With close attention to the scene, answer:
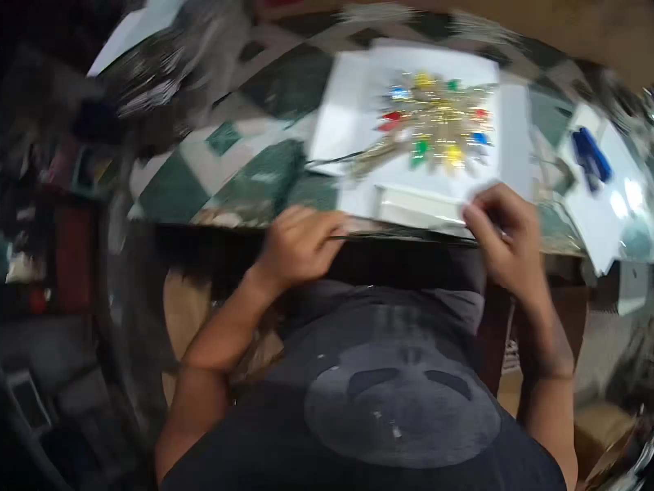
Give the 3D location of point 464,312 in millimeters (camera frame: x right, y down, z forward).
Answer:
(278, 139, 445)

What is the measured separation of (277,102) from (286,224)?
23.9 centimetres

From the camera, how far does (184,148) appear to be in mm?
429

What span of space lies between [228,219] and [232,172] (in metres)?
0.08

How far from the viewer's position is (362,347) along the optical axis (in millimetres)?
306

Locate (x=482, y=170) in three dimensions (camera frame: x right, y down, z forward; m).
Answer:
(0.225, -0.110, 0.304)

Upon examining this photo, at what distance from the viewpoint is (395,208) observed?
0.32m

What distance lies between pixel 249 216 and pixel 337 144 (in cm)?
17.7

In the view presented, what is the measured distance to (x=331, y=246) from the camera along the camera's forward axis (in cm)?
32.6

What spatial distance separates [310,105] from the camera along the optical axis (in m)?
0.37

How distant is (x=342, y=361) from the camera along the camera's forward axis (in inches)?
10.99

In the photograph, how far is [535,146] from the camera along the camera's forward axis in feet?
0.94

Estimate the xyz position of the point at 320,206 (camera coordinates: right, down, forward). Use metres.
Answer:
(-0.010, -0.057, 0.362)

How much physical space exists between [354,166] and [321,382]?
0.938 ft

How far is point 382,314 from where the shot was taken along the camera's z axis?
0.38 meters

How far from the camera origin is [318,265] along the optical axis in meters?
0.32
